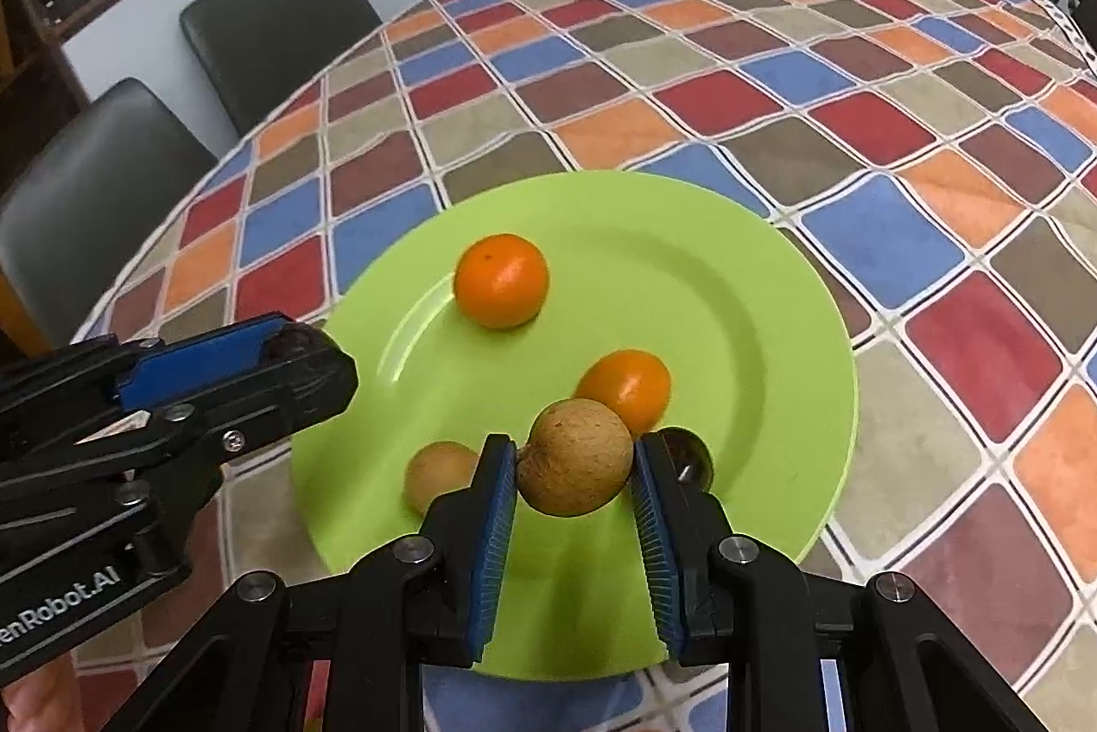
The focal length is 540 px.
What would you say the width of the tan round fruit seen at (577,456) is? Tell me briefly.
0.023 m wide.
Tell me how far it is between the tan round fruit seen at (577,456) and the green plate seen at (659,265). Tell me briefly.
Estimated: 0.137 m.
